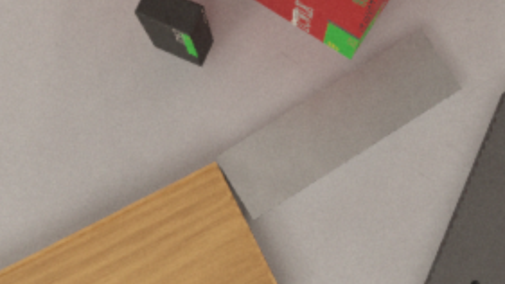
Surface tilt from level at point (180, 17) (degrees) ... 1
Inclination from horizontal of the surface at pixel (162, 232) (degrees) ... 0
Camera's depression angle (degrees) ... 82
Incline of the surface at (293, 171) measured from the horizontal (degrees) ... 0
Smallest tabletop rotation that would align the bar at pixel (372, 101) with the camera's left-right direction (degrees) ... 32
